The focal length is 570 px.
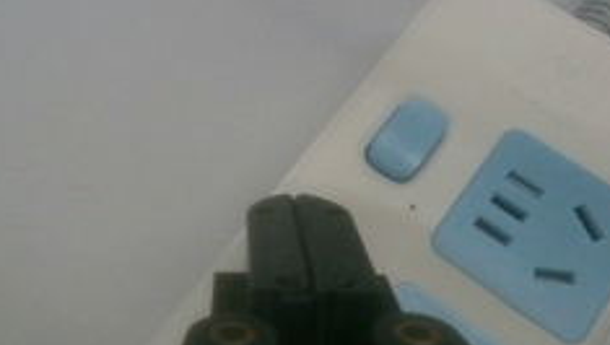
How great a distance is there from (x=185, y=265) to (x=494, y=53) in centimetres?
9.0

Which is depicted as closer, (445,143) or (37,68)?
(445,143)

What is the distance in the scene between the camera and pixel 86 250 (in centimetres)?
14.1

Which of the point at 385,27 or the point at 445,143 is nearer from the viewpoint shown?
the point at 445,143

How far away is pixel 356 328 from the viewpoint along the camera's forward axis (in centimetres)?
7.6

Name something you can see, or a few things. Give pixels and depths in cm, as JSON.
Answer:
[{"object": "power strip", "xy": [554, 89], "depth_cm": 13.3}, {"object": "blue switch", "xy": [406, 141], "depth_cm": 12.4}, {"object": "blue socket", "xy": [541, 234], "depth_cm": 11.9}]

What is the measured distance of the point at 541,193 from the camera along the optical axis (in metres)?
0.123

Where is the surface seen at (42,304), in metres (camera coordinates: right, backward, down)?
(-0.067, -0.135, 0.034)

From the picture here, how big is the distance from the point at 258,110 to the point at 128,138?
0.121 feet

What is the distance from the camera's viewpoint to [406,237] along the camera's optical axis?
4.63 inches

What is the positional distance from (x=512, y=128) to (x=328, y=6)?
7.0 centimetres

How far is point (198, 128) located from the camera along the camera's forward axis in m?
0.155

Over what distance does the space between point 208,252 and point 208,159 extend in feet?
0.085

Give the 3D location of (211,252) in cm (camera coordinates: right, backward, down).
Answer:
(-2.4, -14.4, 2.1)

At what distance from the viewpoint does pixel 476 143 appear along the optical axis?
12.6 centimetres

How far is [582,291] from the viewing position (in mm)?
115

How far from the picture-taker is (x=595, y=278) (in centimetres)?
11.6

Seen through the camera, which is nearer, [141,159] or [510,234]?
[510,234]
